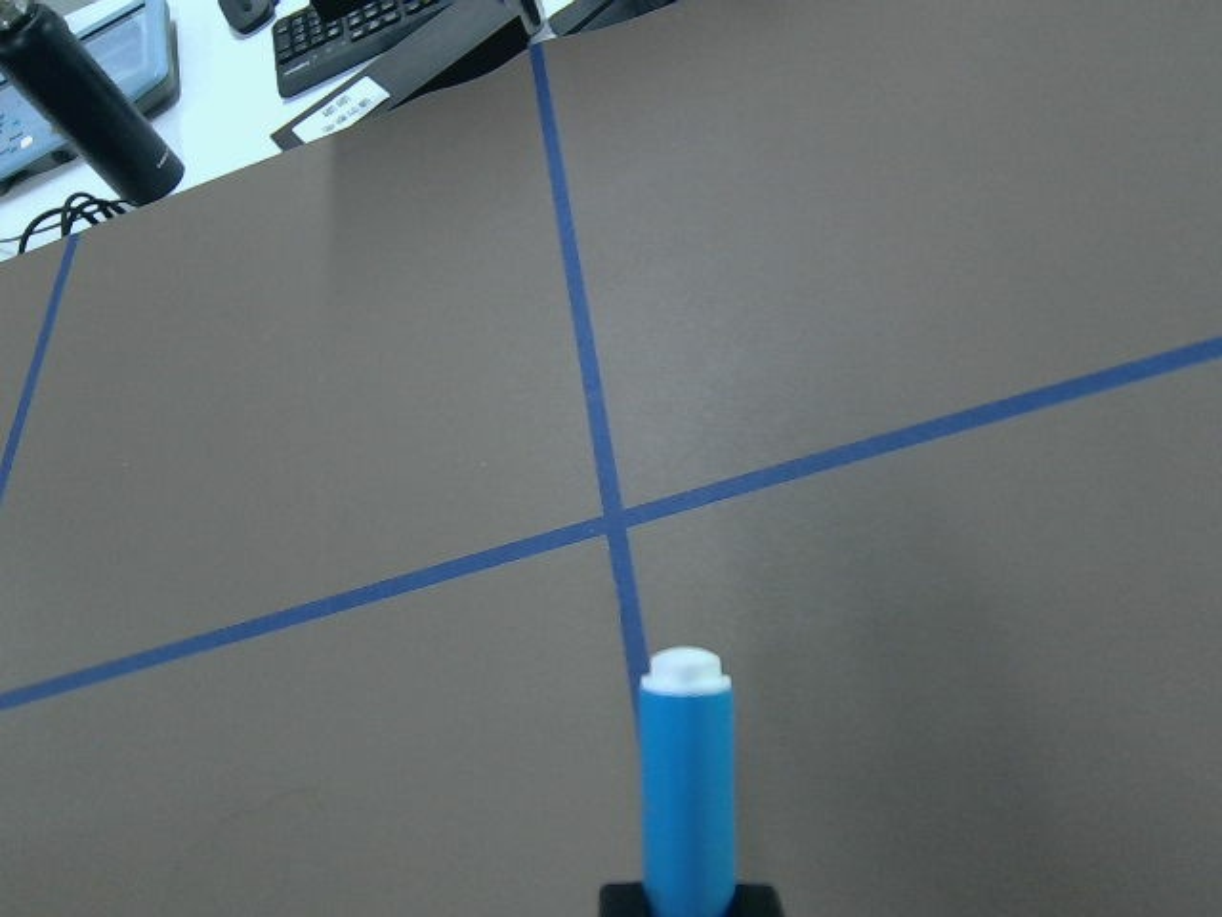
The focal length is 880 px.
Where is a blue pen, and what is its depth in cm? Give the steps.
Position in the image: (684, 688)
Opposite edges: (643, 783), (732, 781)
Span in pixels = sqrt((732 - 643)**2 + (783 - 781)**2) = 89 px
Real span ~ 1.4 cm
Depth = focal length * real span / span in pixels = 880 * 1.4 / 89 = 13.8 cm
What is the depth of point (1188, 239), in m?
0.44
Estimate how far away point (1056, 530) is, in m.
0.38
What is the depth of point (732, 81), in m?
0.62
